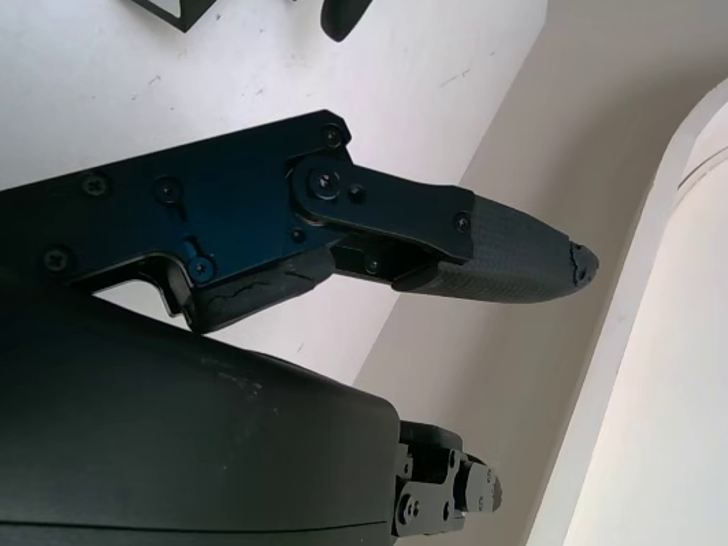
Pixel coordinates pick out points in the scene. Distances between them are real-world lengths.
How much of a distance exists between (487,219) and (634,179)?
2.528 ft

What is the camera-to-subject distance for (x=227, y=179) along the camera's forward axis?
0.084 meters

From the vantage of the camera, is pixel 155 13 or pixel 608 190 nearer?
pixel 155 13

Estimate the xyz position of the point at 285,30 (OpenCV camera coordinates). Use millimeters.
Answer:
(-47, -144, 317)

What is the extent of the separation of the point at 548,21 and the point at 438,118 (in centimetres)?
42.3

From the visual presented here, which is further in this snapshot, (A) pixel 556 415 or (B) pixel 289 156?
(A) pixel 556 415

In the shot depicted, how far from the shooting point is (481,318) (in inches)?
29.01

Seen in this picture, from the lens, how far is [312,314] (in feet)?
1.654

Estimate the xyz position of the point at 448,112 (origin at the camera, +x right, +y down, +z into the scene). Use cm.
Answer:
(9.9, -18.9, 63.1)

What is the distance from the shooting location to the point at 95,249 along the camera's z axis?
0.242 feet

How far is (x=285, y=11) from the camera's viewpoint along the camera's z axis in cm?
31.0

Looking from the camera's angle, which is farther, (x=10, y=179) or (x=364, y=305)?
(x=364, y=305)

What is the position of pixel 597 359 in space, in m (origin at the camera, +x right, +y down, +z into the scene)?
(0.257, 0.095, 0.593)

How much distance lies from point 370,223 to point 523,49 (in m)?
0.852

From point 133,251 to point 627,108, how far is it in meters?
0.884

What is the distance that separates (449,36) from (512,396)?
1.456 ft

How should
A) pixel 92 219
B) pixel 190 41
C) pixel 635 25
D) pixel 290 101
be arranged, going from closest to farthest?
pixel 92 219
pixel 190 41
pixel 290 101
pixel 635 25

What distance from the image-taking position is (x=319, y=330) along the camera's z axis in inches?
20.98

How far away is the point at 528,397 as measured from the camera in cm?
69.6

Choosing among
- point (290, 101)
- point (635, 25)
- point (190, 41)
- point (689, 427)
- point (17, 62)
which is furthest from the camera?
point (635, 25)

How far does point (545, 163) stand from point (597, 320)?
25.1 cm

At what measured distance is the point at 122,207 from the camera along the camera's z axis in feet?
0.250

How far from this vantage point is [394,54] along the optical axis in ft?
1.495
